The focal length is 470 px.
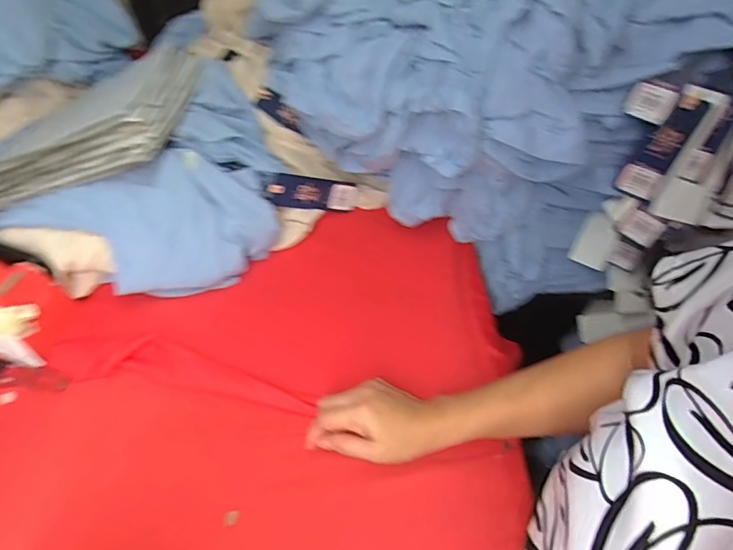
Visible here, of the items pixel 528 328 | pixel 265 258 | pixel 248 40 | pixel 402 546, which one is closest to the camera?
pixel 402 546

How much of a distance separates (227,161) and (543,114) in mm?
371

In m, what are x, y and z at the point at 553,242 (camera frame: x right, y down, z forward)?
(0.270, -0.047, 0.672)

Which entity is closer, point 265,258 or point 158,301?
point 158,301

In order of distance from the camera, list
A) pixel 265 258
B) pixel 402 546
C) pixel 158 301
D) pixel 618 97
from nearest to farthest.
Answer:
pixel 402 546 → pixel 618 97 → pixel 158 301 → pixel 265 258

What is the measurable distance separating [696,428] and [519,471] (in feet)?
0.792

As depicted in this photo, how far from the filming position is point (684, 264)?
345 millimetres

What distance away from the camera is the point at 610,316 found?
732 mm

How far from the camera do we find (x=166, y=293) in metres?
0.528

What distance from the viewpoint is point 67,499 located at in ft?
1.372

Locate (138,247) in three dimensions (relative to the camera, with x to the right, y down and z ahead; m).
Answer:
(-0.251, -0.031, 0.512)

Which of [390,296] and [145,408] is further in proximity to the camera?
[390,296]

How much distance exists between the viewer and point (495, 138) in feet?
1.602

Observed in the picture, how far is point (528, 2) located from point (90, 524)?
611mm

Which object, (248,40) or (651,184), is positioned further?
(248,40)

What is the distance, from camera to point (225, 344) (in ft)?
1.713

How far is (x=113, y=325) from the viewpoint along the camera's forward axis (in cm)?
52.7

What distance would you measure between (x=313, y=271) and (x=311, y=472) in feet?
0.760

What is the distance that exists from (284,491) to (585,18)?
0.528m

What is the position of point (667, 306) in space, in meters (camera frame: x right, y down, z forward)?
(0.231, 0.024, 0.358)

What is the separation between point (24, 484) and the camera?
1.390 ft

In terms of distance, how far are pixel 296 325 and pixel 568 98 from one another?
0.377 meters

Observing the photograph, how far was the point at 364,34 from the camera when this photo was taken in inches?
19.53
